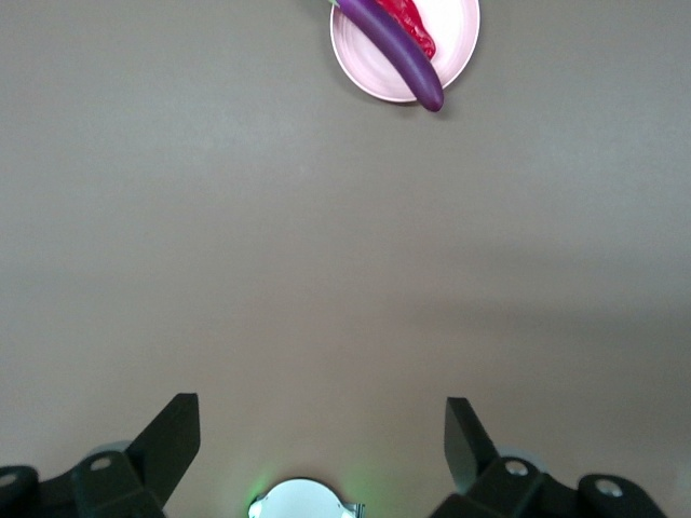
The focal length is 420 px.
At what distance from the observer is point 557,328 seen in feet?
2.140

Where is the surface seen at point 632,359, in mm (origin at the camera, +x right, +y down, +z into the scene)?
(447, 152, 655)

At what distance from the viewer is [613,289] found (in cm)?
63.5

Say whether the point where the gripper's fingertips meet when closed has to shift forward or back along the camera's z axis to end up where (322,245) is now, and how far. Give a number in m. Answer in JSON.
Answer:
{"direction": "forward", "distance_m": 0.484}

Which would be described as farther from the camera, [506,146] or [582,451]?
[582,451]

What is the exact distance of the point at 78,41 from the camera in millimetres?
611

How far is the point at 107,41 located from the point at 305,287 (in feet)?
1.529

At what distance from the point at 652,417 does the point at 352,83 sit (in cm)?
70.7

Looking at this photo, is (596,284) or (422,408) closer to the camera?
(596,284)

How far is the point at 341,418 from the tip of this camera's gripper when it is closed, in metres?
0.577

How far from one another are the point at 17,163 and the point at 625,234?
940 mm

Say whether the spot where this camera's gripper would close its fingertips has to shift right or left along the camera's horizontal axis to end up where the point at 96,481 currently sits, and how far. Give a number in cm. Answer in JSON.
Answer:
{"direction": "left", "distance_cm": 4.9}

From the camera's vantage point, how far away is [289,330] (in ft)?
2.230

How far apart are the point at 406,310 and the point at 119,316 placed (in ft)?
1.559

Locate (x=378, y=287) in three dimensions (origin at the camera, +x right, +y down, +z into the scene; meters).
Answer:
(0.046, 0.037, 0.657)

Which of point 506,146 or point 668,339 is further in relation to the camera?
point 668,339

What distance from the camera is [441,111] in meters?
0.600

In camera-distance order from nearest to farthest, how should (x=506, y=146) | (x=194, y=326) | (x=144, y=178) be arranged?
(x=506, y=146)
(x=144, y=178)
(x=194, y=326)

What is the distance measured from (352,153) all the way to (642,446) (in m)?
0.669

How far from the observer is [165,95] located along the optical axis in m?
0.619

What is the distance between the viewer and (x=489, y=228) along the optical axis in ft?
2.060

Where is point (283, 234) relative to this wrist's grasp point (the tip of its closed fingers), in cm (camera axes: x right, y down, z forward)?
(-9.1, -10.7, 48.5)

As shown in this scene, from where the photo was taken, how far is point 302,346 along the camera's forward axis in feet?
2.244

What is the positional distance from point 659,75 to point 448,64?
0.955 ft

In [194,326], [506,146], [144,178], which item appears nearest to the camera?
[506,146]

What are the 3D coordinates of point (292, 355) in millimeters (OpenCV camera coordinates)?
(-94, 151, 688)

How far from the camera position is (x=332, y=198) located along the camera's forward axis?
2.078 feet
